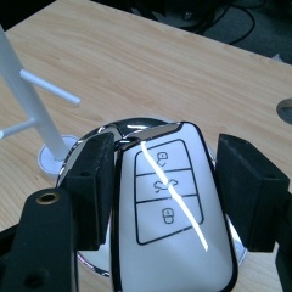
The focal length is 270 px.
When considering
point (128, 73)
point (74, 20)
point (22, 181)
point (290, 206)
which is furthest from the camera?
point (74, 20)

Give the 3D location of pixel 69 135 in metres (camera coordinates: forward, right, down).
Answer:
(0.338, -0.097, -0.013)

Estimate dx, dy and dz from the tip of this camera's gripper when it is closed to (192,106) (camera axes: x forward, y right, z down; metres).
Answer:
(0.251, 0.056, -0.061)

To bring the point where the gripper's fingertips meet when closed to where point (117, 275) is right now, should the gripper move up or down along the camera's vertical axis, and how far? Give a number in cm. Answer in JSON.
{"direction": "down", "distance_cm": 3.2}

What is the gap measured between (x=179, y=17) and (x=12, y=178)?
1599mm

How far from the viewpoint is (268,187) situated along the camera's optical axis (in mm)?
73

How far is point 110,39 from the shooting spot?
0.478m

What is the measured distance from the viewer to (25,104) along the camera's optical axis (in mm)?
242

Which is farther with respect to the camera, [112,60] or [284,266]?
[112,60]

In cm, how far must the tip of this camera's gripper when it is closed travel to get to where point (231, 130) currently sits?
24.4

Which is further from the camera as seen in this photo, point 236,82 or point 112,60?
point 112,60

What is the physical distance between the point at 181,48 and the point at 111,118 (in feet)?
0.594

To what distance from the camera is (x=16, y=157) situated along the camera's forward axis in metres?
0.344

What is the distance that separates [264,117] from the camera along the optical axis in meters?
0.339

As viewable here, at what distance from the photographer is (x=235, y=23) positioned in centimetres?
161.0

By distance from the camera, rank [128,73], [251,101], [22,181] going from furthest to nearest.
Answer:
[128,73]
[251,101]
[22,181]

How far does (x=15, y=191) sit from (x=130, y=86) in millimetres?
213

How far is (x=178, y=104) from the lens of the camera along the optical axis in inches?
14.52

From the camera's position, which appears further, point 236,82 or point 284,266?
point 236,82

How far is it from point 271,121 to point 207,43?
18.5 centimetres

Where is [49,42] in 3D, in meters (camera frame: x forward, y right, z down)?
(0.494, -0.182, -0.196)

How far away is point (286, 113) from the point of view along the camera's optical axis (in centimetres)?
35.5

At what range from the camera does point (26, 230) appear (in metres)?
0.058

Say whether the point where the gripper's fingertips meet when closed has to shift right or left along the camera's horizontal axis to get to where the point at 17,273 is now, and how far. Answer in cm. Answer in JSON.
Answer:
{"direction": "left", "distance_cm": 3.1}

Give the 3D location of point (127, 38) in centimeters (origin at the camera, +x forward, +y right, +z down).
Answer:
(47.4, -3.4, -19.3)

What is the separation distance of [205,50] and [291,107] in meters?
0.161

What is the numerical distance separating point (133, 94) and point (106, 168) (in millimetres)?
314
